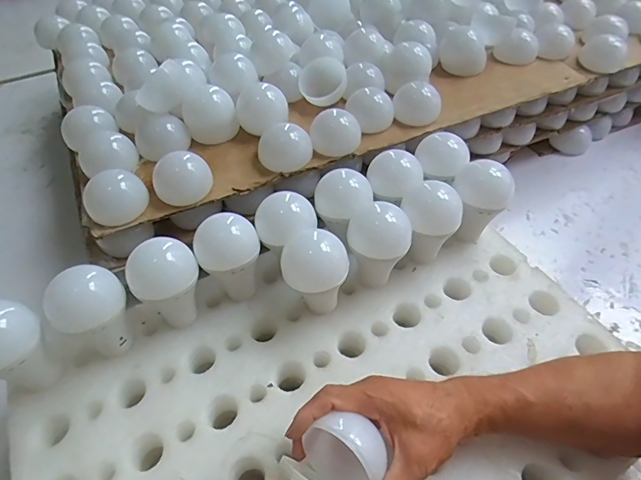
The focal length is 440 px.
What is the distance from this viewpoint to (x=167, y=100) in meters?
0.527

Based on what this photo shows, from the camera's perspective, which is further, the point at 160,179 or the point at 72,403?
the point at 160,179

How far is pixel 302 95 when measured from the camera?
60.5cm

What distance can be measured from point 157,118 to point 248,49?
0.584 ft

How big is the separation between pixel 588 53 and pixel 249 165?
0.576 meters

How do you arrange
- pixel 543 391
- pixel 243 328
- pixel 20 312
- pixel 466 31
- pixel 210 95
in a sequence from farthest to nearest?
1. pixel 466 31
2. pixel 210 95
3. pixel 243 328
4. pixel 20 312
5. pixel 543 391

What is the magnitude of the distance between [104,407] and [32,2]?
55.56 inches

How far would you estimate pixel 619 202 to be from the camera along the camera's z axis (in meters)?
0.688

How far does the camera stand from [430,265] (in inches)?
20.16

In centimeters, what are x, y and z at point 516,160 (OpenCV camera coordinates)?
(33.9, -13.7, 75.3)

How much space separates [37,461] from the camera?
376 millimetres

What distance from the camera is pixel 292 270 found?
417mm

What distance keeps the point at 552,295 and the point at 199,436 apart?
0.397m

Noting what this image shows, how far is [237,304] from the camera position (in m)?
0.482

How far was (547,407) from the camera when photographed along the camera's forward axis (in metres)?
0.348

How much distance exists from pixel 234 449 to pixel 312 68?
0.482m

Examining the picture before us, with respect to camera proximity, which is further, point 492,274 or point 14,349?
point 492,274

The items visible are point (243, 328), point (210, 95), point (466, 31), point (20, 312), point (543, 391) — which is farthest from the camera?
point (466, 31)

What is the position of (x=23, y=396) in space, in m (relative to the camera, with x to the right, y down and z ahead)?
(-0.283, 0.150, 0.416)

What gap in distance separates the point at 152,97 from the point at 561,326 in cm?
52.9

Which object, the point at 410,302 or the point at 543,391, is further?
the point at 410,302

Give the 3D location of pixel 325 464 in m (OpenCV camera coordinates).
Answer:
(0.004, 0.177, 0.344)

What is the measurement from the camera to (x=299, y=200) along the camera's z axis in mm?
471
